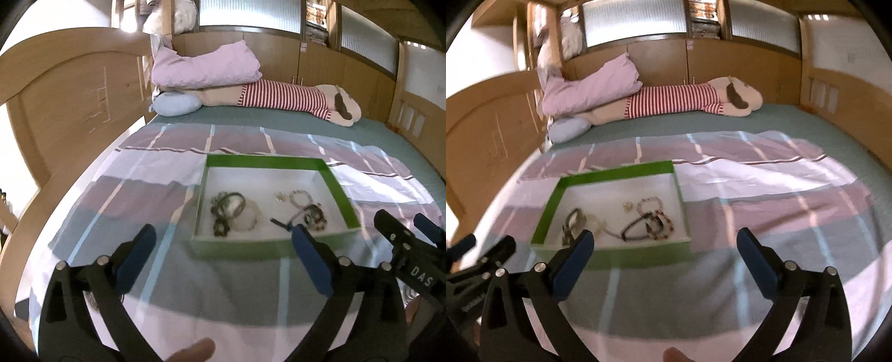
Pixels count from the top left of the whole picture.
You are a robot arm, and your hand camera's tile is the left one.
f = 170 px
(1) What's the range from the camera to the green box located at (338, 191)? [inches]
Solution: about 11.4 in
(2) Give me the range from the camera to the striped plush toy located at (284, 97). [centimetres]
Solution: about 82.7 cm
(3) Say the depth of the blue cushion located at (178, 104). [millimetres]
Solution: about 728 mm
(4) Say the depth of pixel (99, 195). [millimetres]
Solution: about 356 mm
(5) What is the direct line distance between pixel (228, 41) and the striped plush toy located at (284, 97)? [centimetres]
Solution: about 51.9 cm
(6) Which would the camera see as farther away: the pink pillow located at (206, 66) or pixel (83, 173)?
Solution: the pink pillow located at (206, 66)
